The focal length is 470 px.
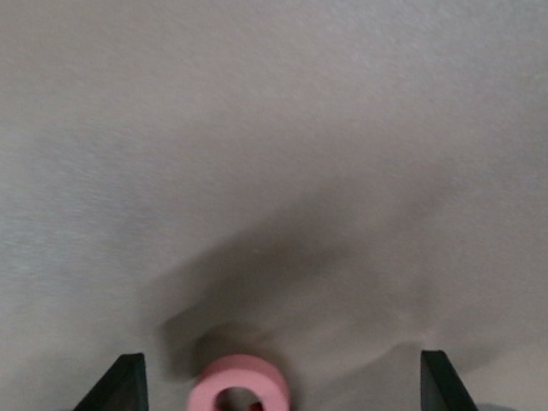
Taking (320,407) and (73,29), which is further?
(320,407)

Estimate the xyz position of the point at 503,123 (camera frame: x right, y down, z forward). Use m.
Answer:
(0.069, -0.025, 0.135)

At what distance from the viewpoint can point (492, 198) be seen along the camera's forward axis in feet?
0.460

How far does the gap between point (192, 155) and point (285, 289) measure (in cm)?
5.1

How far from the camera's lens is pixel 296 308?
0.154 meters

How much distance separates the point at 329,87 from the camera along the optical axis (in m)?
0.137

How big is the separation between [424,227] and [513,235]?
0.028 metres

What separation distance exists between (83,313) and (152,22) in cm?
9.5

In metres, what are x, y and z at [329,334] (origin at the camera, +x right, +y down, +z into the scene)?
(0.018, 0.042, 0.155)

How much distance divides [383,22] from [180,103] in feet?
0.212

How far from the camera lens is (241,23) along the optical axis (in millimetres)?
135

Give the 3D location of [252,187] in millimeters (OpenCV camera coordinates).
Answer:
(-6, -6, 146)

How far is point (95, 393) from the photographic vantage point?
129 mm

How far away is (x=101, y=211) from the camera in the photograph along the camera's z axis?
15.2cm

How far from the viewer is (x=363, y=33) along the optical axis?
0.436 ft

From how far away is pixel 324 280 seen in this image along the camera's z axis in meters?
0.151

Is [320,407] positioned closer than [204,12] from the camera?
No

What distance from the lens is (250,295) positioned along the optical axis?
0.505 ft

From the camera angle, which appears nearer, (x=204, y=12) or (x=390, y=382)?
(x=204, y=12)

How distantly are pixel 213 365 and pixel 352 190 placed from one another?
7.3 cm
